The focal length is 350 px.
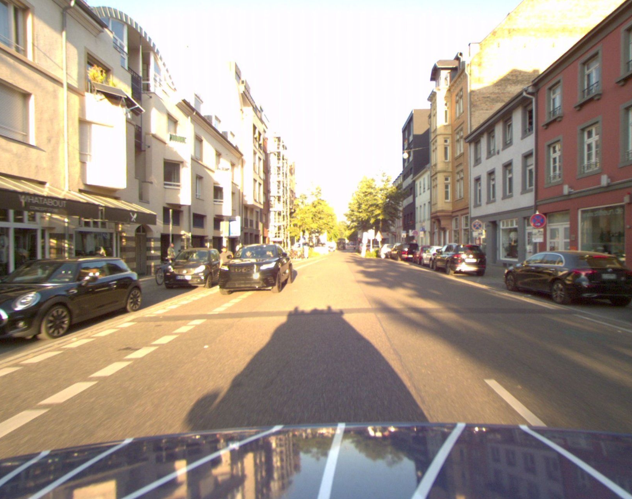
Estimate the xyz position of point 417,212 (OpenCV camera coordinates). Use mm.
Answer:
(13861, -4940, 46639)

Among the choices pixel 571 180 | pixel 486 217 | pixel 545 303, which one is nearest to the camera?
pixel 545 303

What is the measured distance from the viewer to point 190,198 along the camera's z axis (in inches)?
848

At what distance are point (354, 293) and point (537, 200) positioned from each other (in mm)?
12164

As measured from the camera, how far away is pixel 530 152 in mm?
18019

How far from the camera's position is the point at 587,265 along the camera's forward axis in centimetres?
853

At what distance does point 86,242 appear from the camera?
1501 centimetres

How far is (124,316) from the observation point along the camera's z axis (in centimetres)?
902

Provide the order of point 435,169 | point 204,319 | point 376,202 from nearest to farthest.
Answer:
point 204,319 < point 435,169 < point 376,202

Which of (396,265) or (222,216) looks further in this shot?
(222,216)

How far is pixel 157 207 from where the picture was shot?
64.7ft

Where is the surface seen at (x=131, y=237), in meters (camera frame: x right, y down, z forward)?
(-8.61, -0.56, 17.41)

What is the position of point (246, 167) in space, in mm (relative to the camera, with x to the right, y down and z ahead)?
(-6919, -8383, 36727)

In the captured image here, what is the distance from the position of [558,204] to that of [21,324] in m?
18.9

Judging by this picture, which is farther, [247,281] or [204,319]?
[247,281]

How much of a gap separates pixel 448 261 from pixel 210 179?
60.9 feet

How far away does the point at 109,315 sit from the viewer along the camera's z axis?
8.36 metres

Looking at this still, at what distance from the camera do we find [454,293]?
11.5 metres

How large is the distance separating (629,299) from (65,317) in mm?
12358

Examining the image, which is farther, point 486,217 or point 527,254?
point 486,217

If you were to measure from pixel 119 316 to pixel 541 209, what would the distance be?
1836 centimetres

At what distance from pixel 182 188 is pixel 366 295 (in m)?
14.8

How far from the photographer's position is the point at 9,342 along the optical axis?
244 inches
